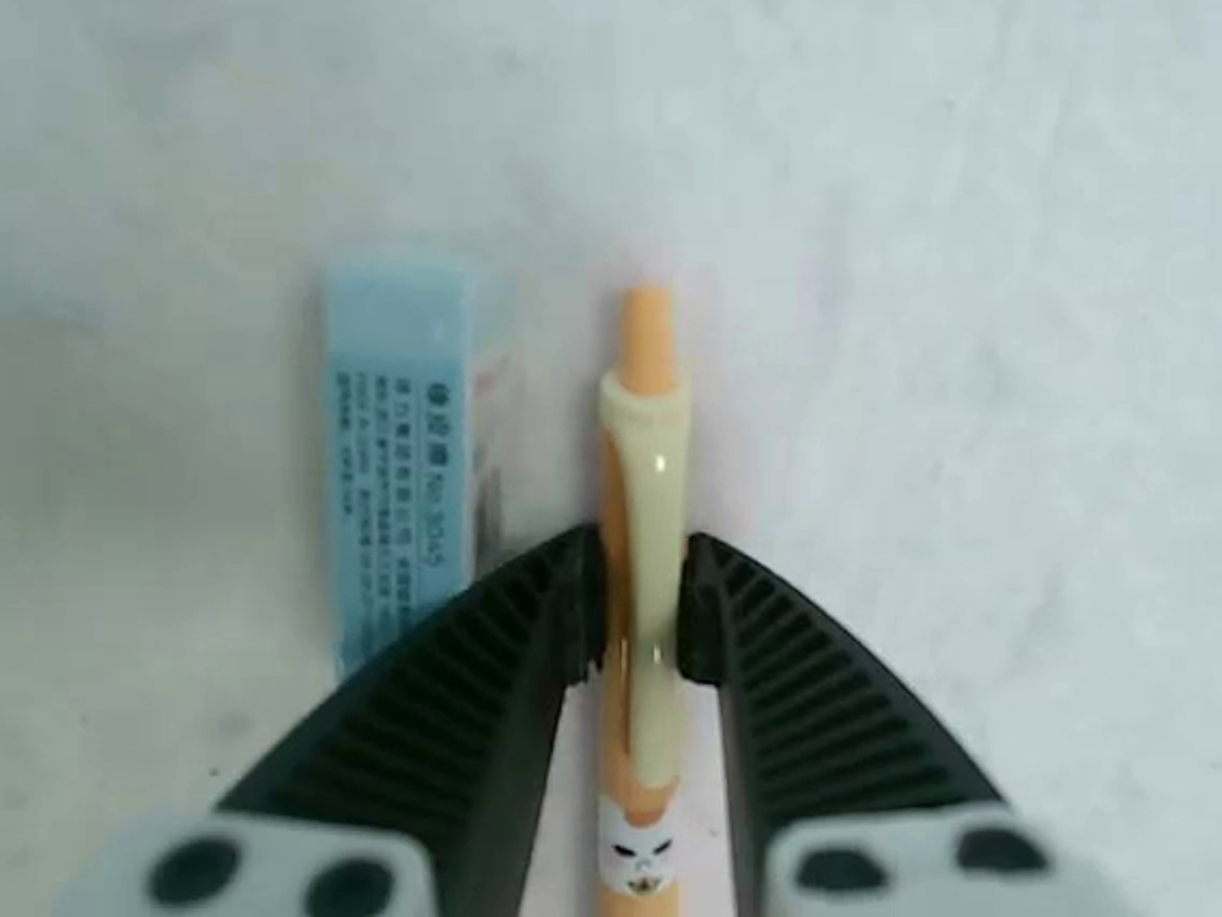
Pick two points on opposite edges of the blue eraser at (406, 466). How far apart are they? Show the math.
True span ≈ 2.3 cm
Edges: (328, 466), (502, 466)
Apparent span = 502 − 328 = 174 px
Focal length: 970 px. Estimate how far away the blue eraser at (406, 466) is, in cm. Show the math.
Depth = focal length × true span ÷ apparent span = 970 × 2.3 ÷ 174 = 12.8 cm
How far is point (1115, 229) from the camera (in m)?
0.123
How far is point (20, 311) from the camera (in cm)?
12.9
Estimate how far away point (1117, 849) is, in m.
0.156
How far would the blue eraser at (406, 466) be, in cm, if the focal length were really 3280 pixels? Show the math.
Depth = focal length × true span ÷ apparent span = 3280 × 2.3 ÷ 174 = 43.4 cm
